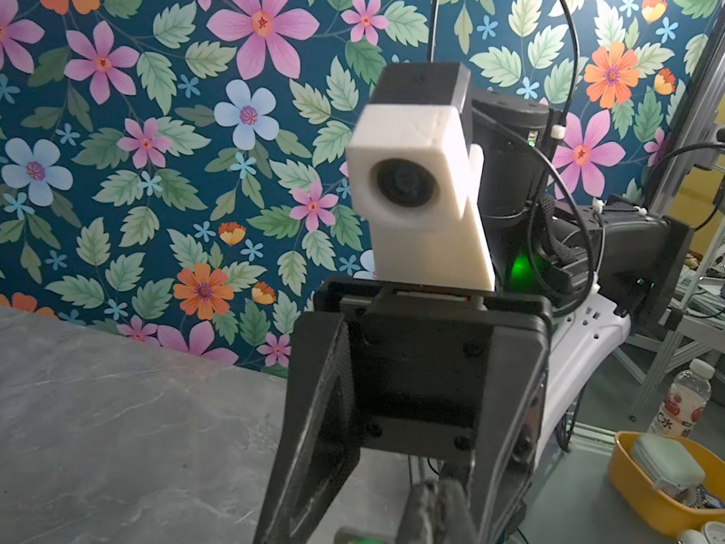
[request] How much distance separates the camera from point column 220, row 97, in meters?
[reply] Roughly 0.664 meters from the viewpoint.
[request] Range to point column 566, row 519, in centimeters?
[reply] Maybe 59.2 centimeters.
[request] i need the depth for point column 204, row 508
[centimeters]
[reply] 49.4 centimeters.
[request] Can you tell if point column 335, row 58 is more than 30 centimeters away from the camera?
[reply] Yes
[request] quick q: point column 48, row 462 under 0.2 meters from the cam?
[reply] No
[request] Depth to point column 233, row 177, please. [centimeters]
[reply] I'd estimate 69.9 centimeters.
